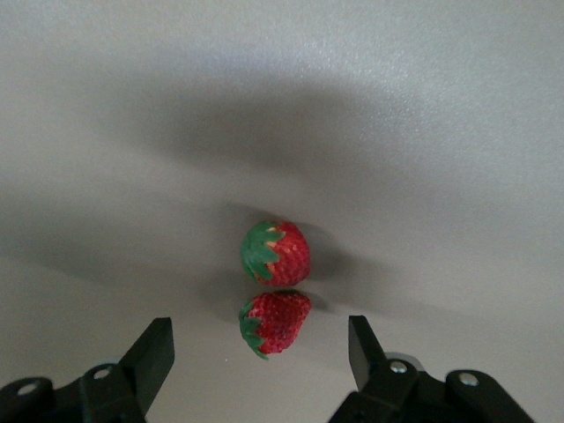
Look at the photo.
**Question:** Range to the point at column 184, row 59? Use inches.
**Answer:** Approximately 6.0 in.

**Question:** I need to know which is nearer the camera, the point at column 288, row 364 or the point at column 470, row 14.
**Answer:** Going with the point at column 470, row 14.

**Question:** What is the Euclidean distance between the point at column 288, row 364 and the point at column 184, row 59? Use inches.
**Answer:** Just about 6.7 in.

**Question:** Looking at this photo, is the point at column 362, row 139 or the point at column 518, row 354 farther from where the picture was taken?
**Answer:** The point at column 518, row 354 is the more distant one.

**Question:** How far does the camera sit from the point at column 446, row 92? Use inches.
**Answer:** The depth is 5.8 in.

